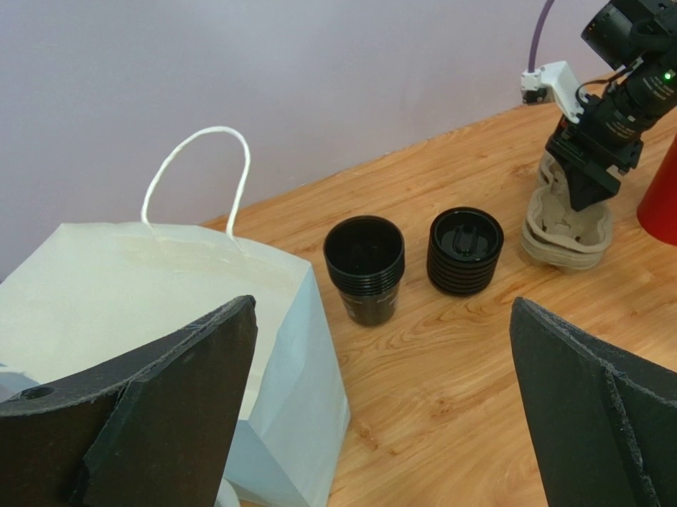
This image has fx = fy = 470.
The separation between the fingertips and the white paper bag seen at x=134, y=281 measures 29.5 centimetres.
